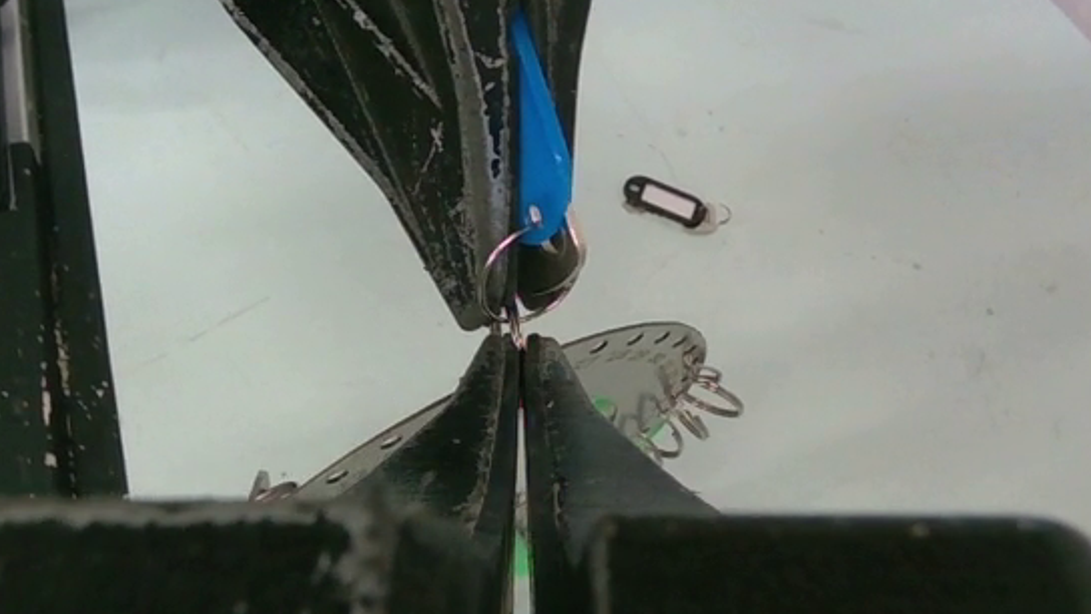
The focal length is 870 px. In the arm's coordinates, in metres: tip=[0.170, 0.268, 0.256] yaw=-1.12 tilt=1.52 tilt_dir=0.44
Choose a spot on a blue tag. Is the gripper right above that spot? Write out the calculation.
Blue tag: pixel (546, 159)
Spot straight below the gripper: (523, 353)
Offset right in the image ≈ -0.003 m
Offset up in the image ≈ 0.012 m
Image right, in the arm's axes = (cos(yaw), sin(yaw)) = (cos(-1.12), sin(-1.12)) = (0.436, -0.900)
Image up, in the arm's axes = (-sin(yaw), cos(yaw)) = (0.900, 0.436)
Move = offset right × image right + offset up × image up = -0.003 × (0.436, -0.900) + 0.012 × (0.900, 0.436) = (0.009, 0.008) m
Target = tip + move = (0.170, 0.268) + (0.009, 0.008) = (0.179, 0.276) m
Length of the move = √(0.009² + 0.008²) = 0.012 m
Lined up (within 0.02 m)? 0.012 < 0.02, so yes
